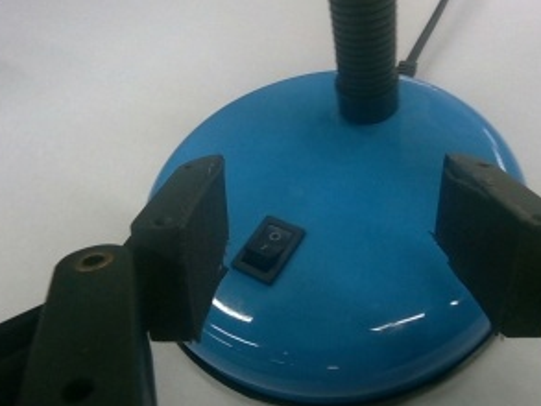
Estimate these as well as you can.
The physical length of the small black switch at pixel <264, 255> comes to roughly 2.0 cm.
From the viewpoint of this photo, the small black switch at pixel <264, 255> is 12.2 cm away.
